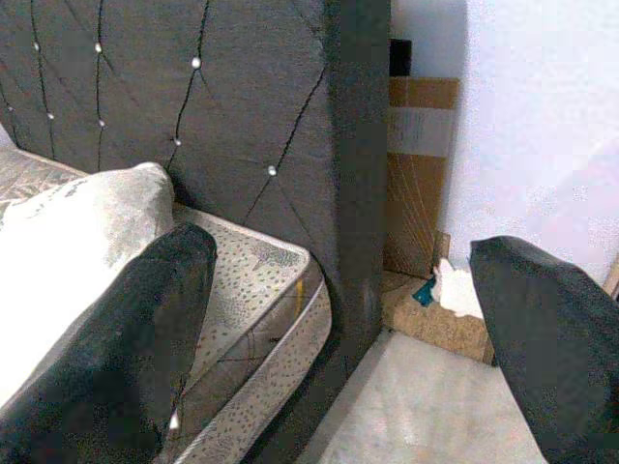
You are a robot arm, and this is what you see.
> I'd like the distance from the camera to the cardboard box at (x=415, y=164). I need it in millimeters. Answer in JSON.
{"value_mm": 925}
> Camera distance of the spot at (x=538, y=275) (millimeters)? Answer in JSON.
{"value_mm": 75}
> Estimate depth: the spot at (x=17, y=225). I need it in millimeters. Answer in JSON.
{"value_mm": 590}
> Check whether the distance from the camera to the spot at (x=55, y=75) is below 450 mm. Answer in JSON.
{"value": false}
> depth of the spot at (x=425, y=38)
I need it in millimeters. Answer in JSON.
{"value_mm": 834}
